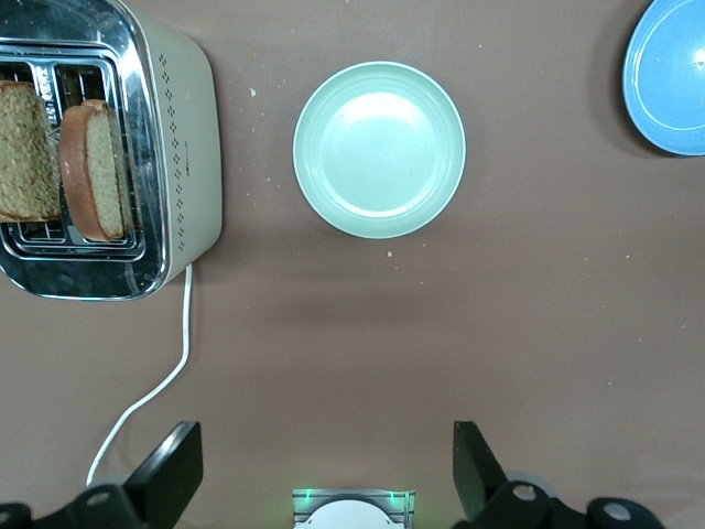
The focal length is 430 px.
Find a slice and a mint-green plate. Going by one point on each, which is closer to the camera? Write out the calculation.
Slice: at (28, 154), depth ≈ 33.6 cm
Mint-green plate: at (380, 137), depth ≈ 50.2 cm
Depths: 33.6 < 50.2
Closer to the camera: slice
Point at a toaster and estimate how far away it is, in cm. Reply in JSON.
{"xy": [82, 50], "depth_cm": 31.4}
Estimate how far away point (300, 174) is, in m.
0.50
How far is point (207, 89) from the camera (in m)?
0.45
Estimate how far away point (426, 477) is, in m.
0.67
